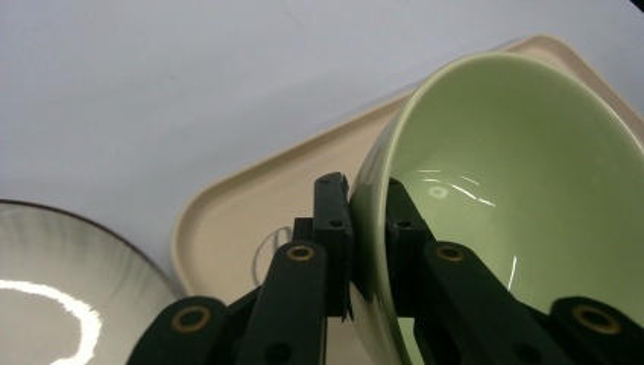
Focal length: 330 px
(1) need distance the point at <392, 28> to the point at <277, 44>
[centimetres] Reply in plain English.
Solution: Roughly 10.4 cm.
(2) I'm wondering how far the point at <591, 137> is from the point at <151, 292>. [centimetres] Reply in plain English.
Solution: Looks like 16.6 cm.
(3) Depth of the point at <192, 50> minus depth of the point at <263, 300> in centimetres? Reply in plain English.
Solution: The point at <192, 50> is 15.8 cm farther back.
(4) Camera-to-point at <91, 234> range in centimetres? Reply in plain English.
Solution: Its depth is about 13.1 cm.
(5) The point at <192, 50> from the point at <91, 234>, distance in centimetres? Reply in plain English.
Solution: I get 13.7 cm.
(6) Tell me by how much the point at <277, 44> is farther from the camera than the point at <591, 137>. [centimetres] Reply in plain English.
Solution: I'd say 13.6 cm.
(7) Need the farther of the point at <151, 292> and the point at <392, 28> from the camera. Reply in plain English.
Solution: The point at <392, 28>.
